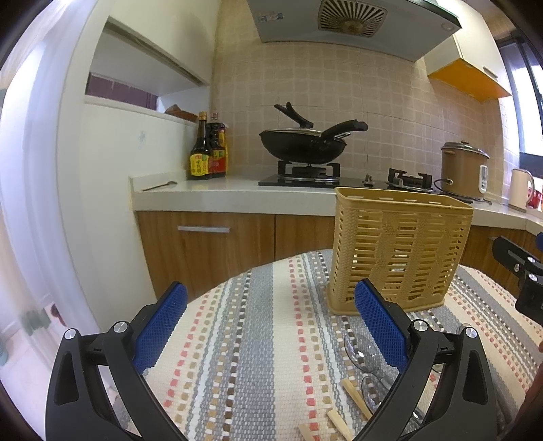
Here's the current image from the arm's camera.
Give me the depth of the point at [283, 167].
The image puts the point at [283, 167] at a depth of 0.741 m.

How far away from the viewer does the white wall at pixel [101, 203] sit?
The depth at the white wall at pixel [101, 203] is 0.372 m.

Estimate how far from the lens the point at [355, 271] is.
The camera is separated from the point at [355, 271] by 0.215 m.

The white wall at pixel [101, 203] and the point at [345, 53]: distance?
The direct distance between the white wall at pixel [101, 203] and the point at [345, 53] works out to 1.234 m.

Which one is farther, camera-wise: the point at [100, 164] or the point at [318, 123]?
Checking the point at [100, 164] against the point at [318, 123], the farther from the camera turns out to be the point at [318, 123].

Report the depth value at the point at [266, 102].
From where the picture was taken, the point at [266, 102] is about 0.912 m away.

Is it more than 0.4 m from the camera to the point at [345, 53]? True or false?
True

